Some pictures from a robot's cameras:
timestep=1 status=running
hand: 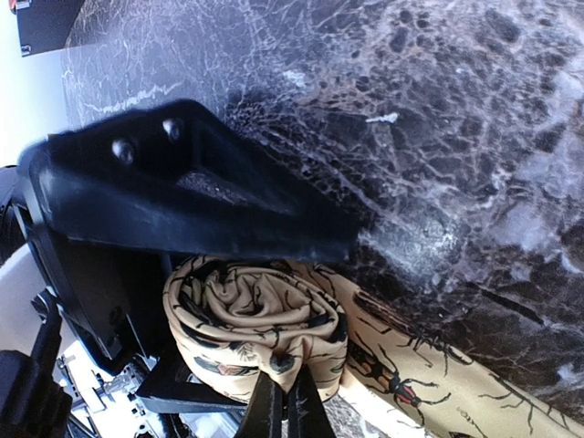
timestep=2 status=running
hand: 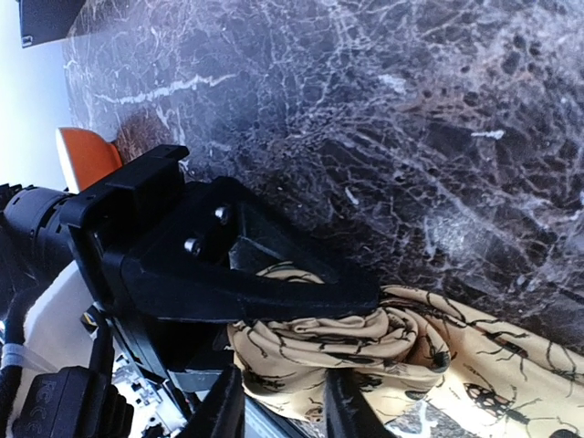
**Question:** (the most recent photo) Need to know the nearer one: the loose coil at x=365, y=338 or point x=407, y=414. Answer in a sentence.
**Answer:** The loose coil at x=365, y=338 and point x=407, y=414 differ in depth, and the closer of them is the loose coil at x=365, y=338.

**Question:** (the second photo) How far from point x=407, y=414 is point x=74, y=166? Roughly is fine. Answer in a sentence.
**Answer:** The estimated distance from point x=407, y=414 to point x=74, y=166 is 31 centimeters.

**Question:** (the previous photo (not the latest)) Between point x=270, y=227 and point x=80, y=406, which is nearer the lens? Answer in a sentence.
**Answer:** Between point x=80, y=406 and point x=270, y=227, the one closer to the camera is point x=270, y=227.

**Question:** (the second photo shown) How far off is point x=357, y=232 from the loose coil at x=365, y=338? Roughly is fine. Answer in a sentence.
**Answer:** Measured point to point, the loose coil at x=365, y=338 and point x=357, y=232 are 4 centimeters apart.

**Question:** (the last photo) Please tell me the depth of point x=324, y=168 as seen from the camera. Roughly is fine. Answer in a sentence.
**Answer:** The z-distance from the camera to point x=324, y=168 is 11 centimeters.

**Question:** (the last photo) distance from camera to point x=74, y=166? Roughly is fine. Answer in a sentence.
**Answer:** The camera sees point x=74, y=166 at a depth of 23 centimeters.

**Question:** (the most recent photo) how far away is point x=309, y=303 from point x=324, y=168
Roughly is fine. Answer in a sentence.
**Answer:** Between point x=324, y=168 and point x=309, y=303, the distance is 5 centimeters.

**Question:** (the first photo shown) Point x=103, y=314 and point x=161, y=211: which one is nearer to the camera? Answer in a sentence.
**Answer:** Between point x=161, y=211 and point x=103, y=314, the nearer to the camera turns out to be point x=161, y=211.

